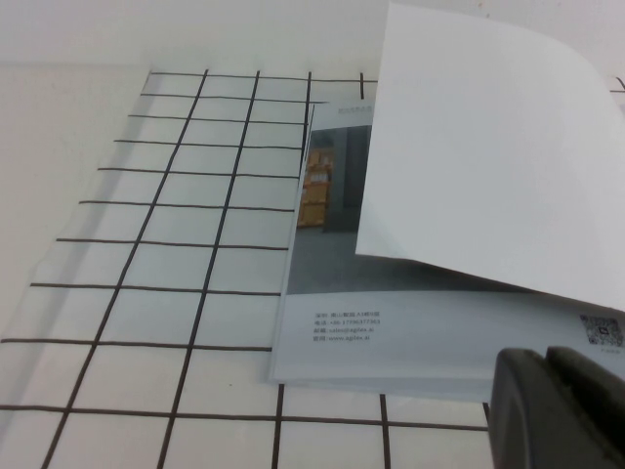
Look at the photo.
Find the depth of the spot at pixel x=596, y=447.
A) 5 inches
B) 13 inches
C) 8 inches
D) 3 inches
D)
Which is the more distant of the spot at pixel x=104, y=193 and the spot at pixel x=20, y=355?
A) the spot at pixel x=20, y=355
B) the spot at pixel x=104, y=193
B)
which is deeper the spot at pixel x=189, y=46 or the spot at pixel x=20, y=412
A) the spot at pixel x=20, y=412
B) the spot at pixel x=189, y=46
B)
Along the viewing direction, how far away is the spot at pixel x=19, y=225?
A) 3 inches
B) 16 inches
C) 5 inches
D) 9 inches
B)
From the camera, how far is the spot at pixel x=200, y=395?
A) 19 inches
B) 12 inches
C) 31 inches
D) 7 inches
B)
Report the point-to-point distance between the spot at pixel x=19, y=225 and the spot at pixel x=200, y=395.
A) 8 inches
B) 4 inches
C) 16 inches
A)
